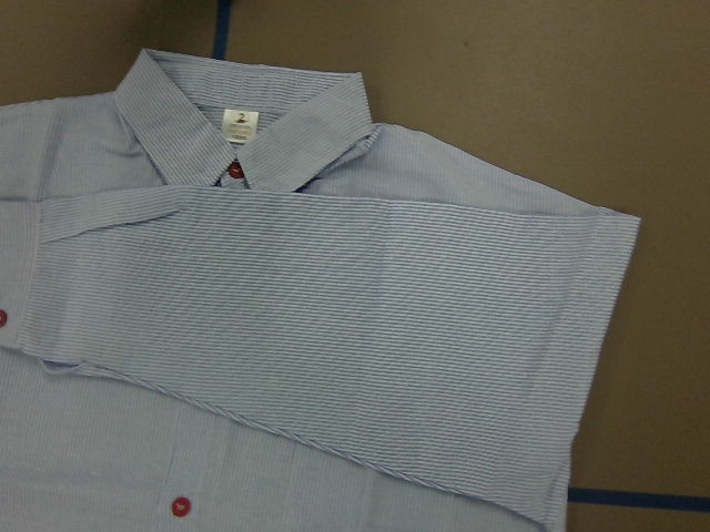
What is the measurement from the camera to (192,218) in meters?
0.370

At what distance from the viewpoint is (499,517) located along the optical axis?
13.75 inches

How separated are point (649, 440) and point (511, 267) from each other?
0.502ft

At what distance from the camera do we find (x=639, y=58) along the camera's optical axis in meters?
0.385

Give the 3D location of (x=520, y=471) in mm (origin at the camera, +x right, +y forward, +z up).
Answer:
(110, 343, -139)

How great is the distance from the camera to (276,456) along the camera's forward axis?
354 millimetres

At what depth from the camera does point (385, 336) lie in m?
0.360

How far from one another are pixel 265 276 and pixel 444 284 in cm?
12.7

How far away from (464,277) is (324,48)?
202 millimetres

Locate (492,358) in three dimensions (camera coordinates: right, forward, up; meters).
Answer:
(0.094, 0.356, -0.066)

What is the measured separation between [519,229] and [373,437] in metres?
0.179

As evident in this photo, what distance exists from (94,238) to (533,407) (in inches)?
13.01

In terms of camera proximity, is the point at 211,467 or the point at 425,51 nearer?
the point at 211,467

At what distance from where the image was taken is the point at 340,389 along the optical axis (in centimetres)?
35.7

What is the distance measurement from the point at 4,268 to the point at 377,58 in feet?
1.028

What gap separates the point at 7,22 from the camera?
0.394 metres

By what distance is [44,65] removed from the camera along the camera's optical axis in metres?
0.390

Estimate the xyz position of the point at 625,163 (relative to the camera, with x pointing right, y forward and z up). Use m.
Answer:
(0.198, 0.377, 0.074)

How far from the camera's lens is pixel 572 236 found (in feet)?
1.194

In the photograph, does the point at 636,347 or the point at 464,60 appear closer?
the point at 636,347

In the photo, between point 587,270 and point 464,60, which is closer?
point 587,270
